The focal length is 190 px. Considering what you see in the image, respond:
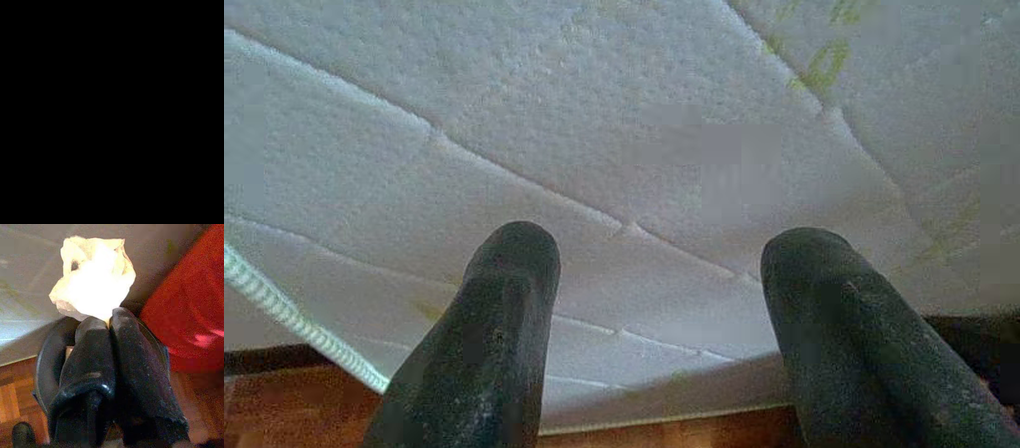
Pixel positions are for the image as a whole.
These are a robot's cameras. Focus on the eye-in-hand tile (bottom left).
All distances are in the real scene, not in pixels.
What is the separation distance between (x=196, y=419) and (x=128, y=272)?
0.772 m

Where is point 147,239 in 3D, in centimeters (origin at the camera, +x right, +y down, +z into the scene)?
(4.6, -12.5, 24.6)

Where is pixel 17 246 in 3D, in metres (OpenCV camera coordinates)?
(-0.094, -0.089, 0.181)

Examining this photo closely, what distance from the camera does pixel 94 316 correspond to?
3.61 inches

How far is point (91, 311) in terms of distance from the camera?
0.301 ft

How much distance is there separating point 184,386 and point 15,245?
28.94 inches

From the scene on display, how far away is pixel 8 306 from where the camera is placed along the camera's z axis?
0.289 metres

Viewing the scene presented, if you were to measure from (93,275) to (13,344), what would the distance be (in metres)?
0.463

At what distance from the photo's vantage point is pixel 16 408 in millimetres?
654

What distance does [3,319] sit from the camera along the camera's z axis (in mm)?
324

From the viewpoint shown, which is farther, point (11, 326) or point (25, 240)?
point (11, 326)

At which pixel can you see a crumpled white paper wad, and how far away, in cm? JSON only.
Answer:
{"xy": [93, 278], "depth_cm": 9.2}

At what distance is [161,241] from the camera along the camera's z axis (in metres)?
0.259

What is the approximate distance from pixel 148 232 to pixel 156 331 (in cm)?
22.6

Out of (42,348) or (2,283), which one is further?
(42,348)

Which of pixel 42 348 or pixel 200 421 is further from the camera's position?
pixel 200 421

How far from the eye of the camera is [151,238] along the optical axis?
0.245m

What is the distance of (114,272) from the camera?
9.8 centimetres
